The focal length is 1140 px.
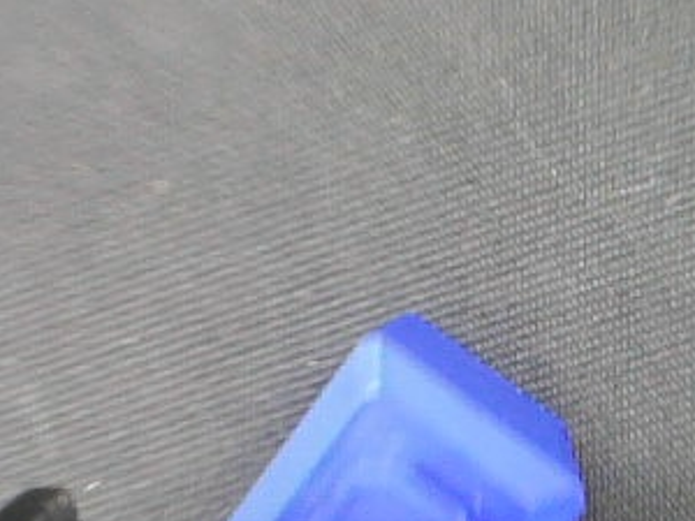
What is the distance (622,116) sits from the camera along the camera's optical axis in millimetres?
242

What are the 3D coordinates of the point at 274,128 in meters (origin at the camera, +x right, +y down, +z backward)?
(-0.016, -0.029, -0.252)

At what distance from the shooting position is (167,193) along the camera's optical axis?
25.5 cm

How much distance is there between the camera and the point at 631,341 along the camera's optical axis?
0.797 ft

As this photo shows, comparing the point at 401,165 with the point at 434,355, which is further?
the point at 401,165

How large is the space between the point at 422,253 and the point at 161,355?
0.202 ft

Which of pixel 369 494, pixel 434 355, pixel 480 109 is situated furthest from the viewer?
pixel 480 109

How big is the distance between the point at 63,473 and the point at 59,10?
0.101m

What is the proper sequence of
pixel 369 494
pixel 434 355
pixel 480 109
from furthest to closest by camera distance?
1. pixel 480 109
2. pixel 434 355
3. pixel 369 494

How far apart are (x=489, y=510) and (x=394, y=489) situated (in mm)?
16

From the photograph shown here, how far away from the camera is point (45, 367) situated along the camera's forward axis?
0.259 m

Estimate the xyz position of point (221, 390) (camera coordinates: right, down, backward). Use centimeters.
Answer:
(-2.7, 2.9, -25.4)

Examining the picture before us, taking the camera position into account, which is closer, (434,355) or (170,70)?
(434,355)

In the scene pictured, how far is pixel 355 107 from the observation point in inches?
9.84

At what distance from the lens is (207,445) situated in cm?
25.5

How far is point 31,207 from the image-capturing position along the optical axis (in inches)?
10.21

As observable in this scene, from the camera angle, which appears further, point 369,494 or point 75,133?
point 75,133

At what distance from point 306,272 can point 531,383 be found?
0.055 m

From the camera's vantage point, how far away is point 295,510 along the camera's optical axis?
0.617 feet

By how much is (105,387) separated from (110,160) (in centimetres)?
5.0

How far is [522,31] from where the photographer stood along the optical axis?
0.805 feet

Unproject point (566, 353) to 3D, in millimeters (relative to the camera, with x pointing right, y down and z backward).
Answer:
(47, 20, -245)

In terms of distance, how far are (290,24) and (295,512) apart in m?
0.112
